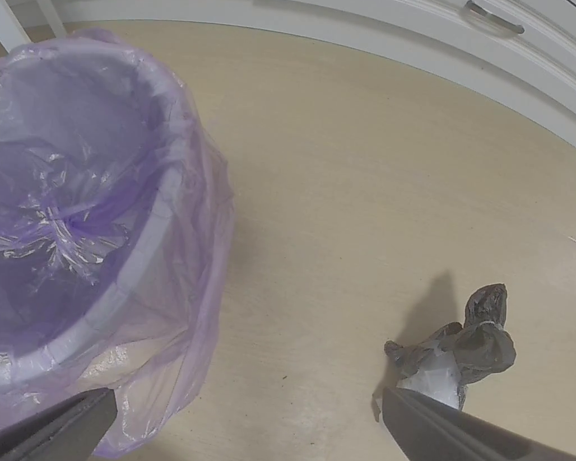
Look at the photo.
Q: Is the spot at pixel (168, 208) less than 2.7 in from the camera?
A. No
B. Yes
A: A
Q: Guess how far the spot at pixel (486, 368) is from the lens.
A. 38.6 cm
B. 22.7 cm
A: B
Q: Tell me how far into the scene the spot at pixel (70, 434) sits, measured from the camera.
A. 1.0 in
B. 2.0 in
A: B
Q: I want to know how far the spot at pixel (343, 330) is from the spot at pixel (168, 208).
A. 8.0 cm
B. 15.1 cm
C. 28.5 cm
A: C
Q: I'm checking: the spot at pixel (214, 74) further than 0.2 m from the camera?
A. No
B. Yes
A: B
